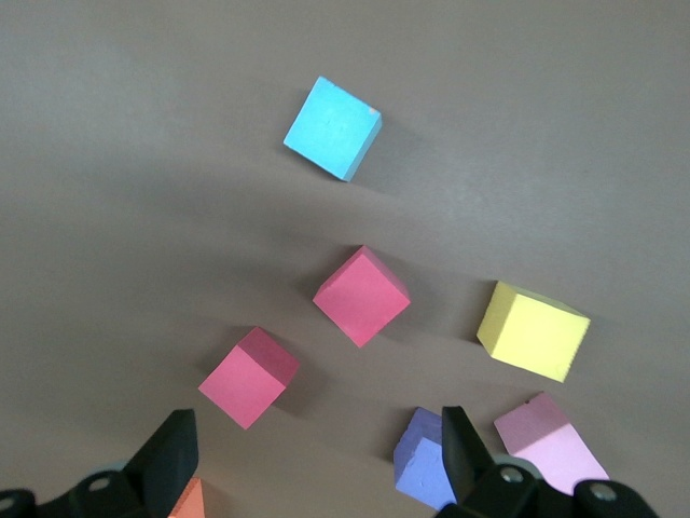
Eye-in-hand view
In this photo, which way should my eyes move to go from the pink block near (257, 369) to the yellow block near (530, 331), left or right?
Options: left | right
right
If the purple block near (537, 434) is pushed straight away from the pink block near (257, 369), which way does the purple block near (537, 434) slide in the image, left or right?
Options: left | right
right
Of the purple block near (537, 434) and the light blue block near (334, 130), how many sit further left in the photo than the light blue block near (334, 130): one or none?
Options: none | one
none
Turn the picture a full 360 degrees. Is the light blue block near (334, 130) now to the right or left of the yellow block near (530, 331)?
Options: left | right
left
